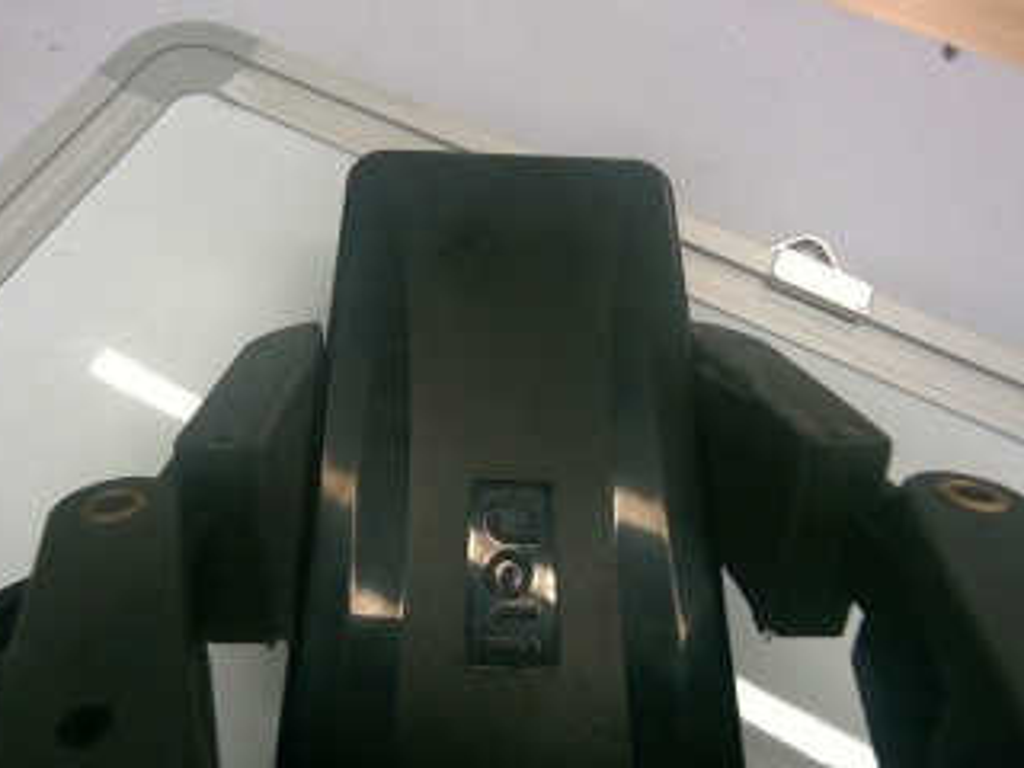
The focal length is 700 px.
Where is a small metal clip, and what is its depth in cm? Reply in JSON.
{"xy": [808, 276], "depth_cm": 13.3}
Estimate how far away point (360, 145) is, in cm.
14.3
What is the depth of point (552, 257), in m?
0.089
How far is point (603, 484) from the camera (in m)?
0.077
